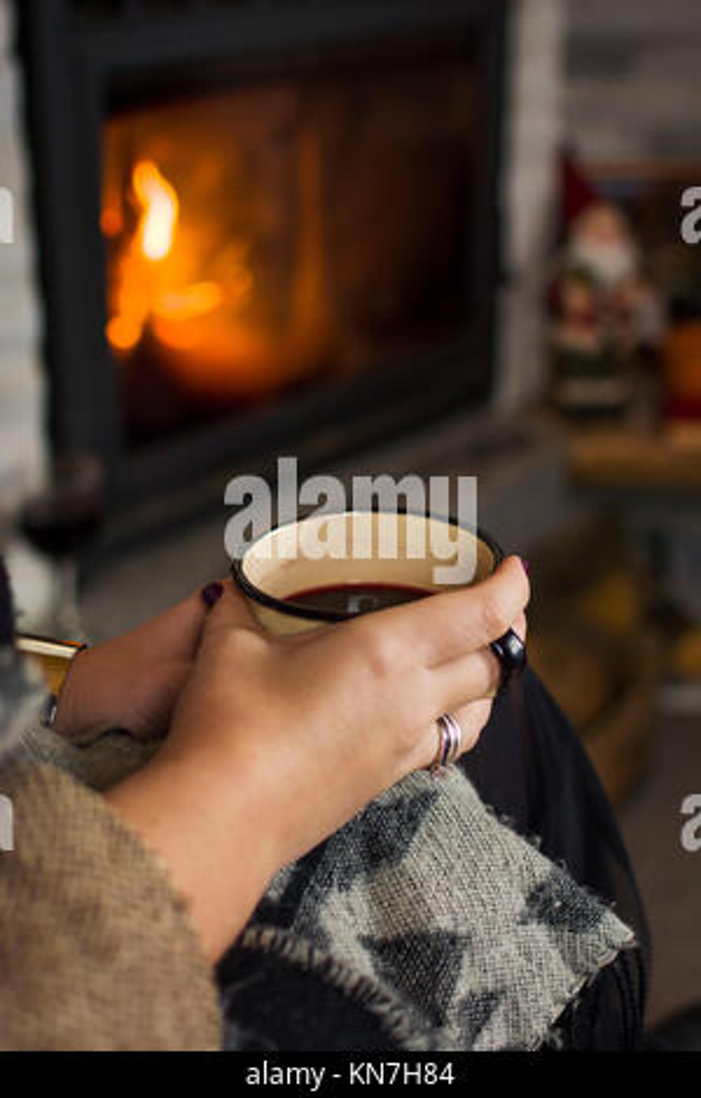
Give the depth of the santa claus figurine relative to the camera. [meters] 2.2 m.
